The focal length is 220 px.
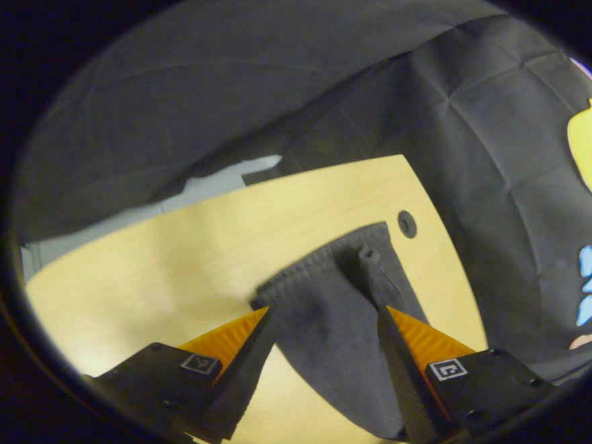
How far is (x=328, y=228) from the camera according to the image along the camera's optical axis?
0.249 m

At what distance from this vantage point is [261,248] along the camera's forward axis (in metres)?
0.215

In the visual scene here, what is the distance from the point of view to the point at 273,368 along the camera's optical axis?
177 mm

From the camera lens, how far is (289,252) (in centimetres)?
22.4

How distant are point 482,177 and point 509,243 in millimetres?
231

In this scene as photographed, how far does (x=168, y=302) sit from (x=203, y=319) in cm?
3.9

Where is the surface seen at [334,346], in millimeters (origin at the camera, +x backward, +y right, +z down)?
(-200, 37, 157)

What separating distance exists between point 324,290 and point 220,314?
0.371 feet

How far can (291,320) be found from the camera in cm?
19.8

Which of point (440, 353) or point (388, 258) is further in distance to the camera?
point (388, 258)

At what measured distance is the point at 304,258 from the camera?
0.224m

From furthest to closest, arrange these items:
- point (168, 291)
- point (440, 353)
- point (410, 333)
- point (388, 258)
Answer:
point (388, 258)
point (168, 291)
point (410, 333)
point (440, 353)

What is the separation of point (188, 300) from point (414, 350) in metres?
0.189

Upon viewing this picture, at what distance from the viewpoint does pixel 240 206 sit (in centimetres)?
22.1

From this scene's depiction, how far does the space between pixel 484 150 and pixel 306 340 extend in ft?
2.050

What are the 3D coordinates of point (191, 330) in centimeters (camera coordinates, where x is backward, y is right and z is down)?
(-16.5, -10.6, 11.6)

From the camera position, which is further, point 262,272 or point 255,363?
point 262,272

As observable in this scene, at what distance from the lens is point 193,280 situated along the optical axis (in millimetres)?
183

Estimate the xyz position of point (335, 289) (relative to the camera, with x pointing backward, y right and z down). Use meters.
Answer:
(-0.225, 0.042, 0.085)

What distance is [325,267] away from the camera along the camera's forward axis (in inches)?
8.99

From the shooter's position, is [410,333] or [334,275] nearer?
[410,333]

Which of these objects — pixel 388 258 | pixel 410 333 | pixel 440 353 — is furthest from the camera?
pixel 388 258

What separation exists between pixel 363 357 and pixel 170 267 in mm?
245
